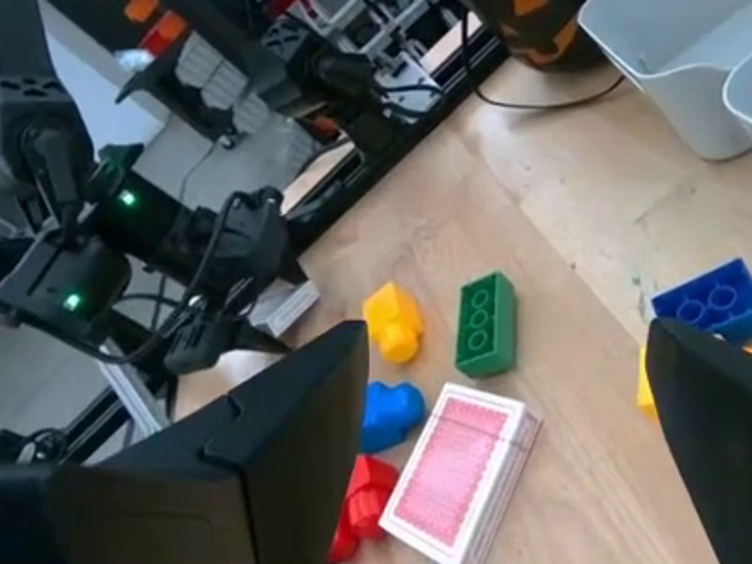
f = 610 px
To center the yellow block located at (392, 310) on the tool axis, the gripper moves 51 mm left and 146 mm down.
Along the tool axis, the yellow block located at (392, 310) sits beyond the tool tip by 299 mm.
